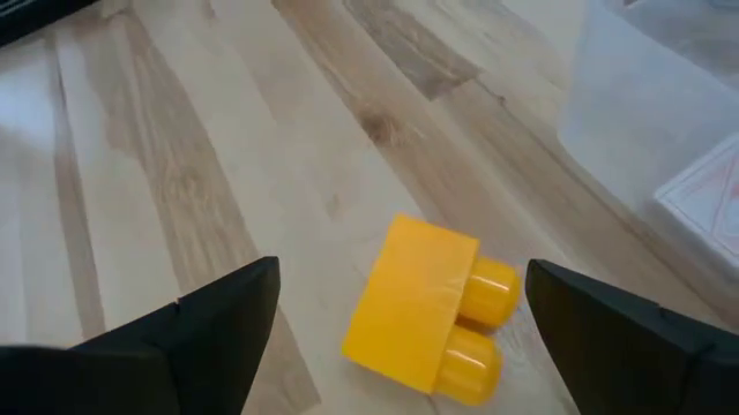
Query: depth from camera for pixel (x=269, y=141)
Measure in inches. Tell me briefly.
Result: I'd estimate 9.4 in.
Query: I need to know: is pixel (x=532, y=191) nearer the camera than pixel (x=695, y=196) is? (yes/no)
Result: No
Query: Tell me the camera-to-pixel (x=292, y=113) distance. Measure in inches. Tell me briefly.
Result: It's 9.7 in away.
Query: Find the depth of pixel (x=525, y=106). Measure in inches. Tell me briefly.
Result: Depth: 8.6 in.
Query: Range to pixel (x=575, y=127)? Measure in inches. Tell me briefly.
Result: About 8.1 in from the camera.
